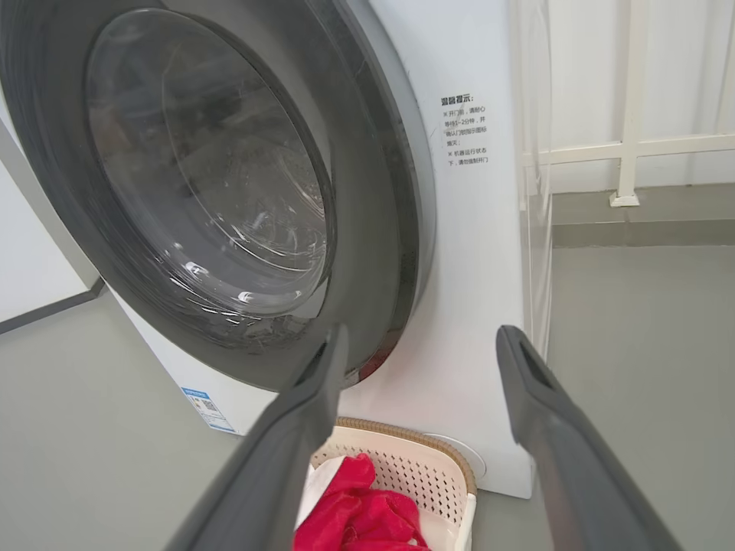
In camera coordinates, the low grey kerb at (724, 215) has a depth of 0.870 m.
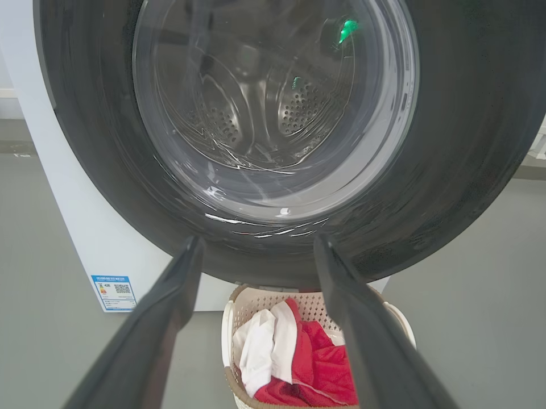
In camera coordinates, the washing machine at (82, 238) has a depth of 0.414 m.
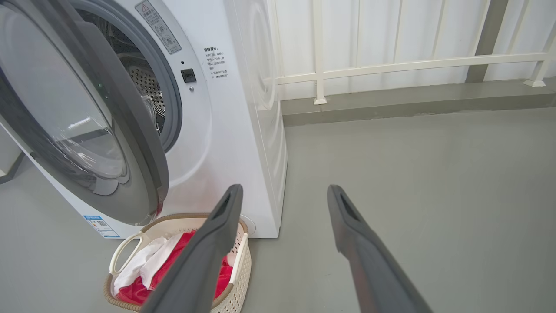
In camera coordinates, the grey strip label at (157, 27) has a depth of 0.334 m.
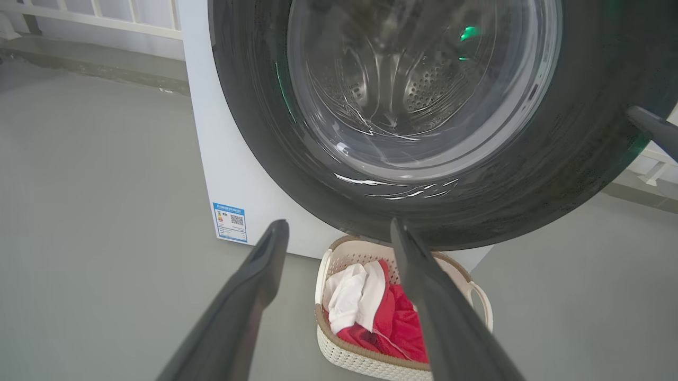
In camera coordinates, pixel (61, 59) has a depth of 0.897 m.
